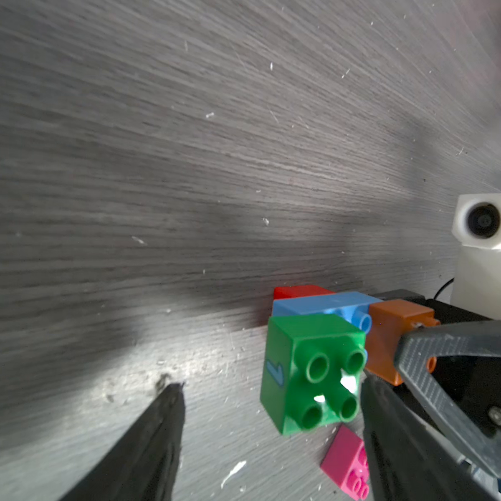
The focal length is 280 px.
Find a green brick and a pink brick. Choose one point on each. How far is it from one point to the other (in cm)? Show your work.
Green brick: pixel (314, 345), depth: about 9.3 cm
Pink brick: pixel (344, 465), depth: about 18.8 cm
Offset across the image: about 11.4 cm
Depth offset = 18.8 - 9.3 = 9.5 cm
Distance = sqrt(offset across the image^2 + depth offset^2) = sqrt(11.4^2 + 9.5^2) = 14.8 cm
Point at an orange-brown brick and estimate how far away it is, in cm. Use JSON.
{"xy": [408, 317], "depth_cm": 13.0}
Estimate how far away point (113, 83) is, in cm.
9.4
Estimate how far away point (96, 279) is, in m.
0.098
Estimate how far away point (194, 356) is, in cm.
12.5
